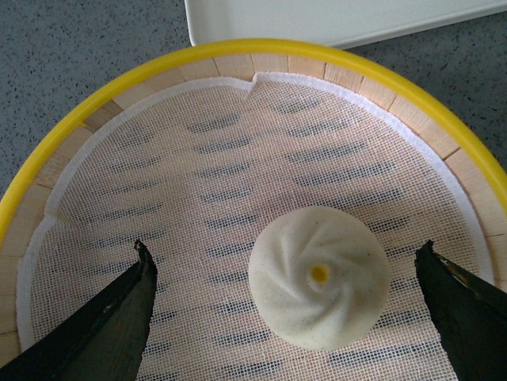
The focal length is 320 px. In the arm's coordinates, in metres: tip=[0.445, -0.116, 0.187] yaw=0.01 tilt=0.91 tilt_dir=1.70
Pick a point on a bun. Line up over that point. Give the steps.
Bun: at (320, 278)
Where the gripper would land: (282, 269)
Gap right in the picture ≈ 0.014 m
Gap up in the picture ≈ -0.003 m
Picture right, in the arm's axes = (cos(yaw), sin(yaw)) = (cos(0.01), sin(0.01)) = (1.000, 0.010)
Picture up, in the arm's axes = (-sin(yaw), cos(yaw)) = (-0.010, 1.000)
Move = gap right * picture right + gap up * picture up = 0.014 * (1.000, 0.010) + (-0.003) * (-0.010, 1.000) = (0.014, -0.003) m
Goal = tip + move = (0.445, -0.116) + (0.014, -0.003) = (0.459, -0.119) m
Length of the move = sqrt(0.014^2 + (-0.003)^2) = 0.014 m
Lined up before moving (within 0.02 m)? 0.014 < 0.02, so yes
